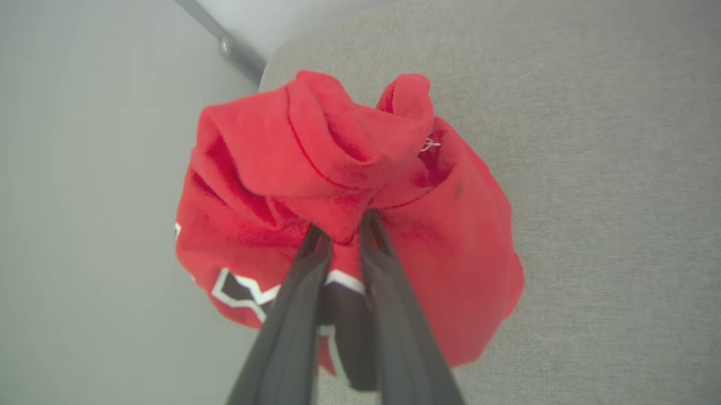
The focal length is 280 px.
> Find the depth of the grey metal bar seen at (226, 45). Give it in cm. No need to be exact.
The grey metal bar seen at (226, 45) sits about 54 centimeters away.
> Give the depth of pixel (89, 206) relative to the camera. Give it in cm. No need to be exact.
About 32 centimeters.
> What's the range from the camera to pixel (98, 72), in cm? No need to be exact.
It's 33 centimeters away.
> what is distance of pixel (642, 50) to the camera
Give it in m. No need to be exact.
Depth: 0.25 meters.
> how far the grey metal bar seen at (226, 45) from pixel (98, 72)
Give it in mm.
roughly 268 millimeters
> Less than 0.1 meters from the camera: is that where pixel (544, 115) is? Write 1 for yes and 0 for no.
0
